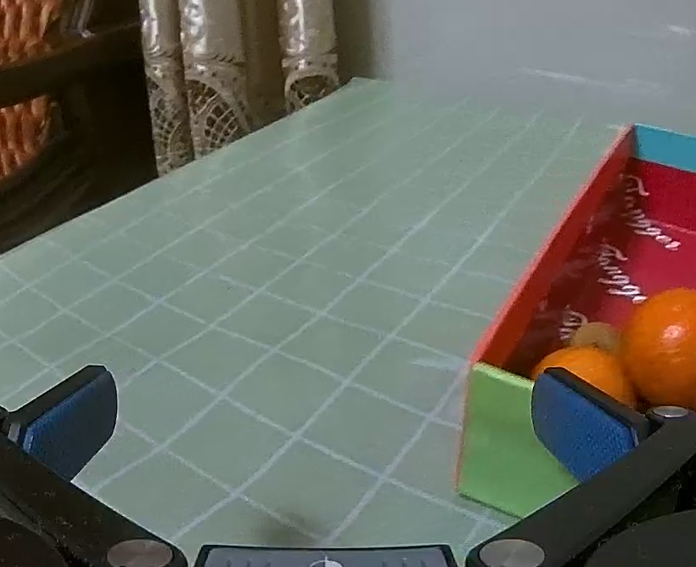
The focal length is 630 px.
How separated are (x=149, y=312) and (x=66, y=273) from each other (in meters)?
0.068

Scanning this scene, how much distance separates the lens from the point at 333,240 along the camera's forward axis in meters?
0.346

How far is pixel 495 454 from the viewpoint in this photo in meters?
0.177

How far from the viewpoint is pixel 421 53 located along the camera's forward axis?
0.642 meters

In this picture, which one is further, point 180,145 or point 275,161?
point 180,145

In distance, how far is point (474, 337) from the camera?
0.270 meters

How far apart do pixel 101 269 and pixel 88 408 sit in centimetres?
22.7

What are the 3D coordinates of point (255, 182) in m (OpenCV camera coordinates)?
(-0.061, -0.066, 0.415)

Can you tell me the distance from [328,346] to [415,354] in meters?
0.036

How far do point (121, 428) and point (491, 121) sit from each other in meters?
0.392

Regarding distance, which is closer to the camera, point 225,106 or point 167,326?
point 167,326

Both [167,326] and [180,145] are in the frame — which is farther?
[180,145]

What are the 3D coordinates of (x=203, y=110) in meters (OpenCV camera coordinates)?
(-0.149, -0.177, 0.626)

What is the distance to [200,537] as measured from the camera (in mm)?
183

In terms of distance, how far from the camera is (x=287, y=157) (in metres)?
0.450

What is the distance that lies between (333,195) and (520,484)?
0.252 m

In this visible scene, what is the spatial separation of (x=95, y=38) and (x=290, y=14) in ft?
0.733

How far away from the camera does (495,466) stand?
17.9 centimetres

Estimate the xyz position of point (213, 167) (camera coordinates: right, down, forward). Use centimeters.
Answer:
(-9.5, -8.1, 43.7)

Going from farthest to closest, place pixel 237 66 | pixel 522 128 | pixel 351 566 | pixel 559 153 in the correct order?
pixel 237 66, pixel 522 128, pixel 559 153, pixel 351 566

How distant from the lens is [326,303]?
29.5 cm

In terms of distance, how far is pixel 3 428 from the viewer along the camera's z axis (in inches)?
3.57

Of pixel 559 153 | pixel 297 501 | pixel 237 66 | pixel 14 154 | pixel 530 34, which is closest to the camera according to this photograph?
pixel 297 501
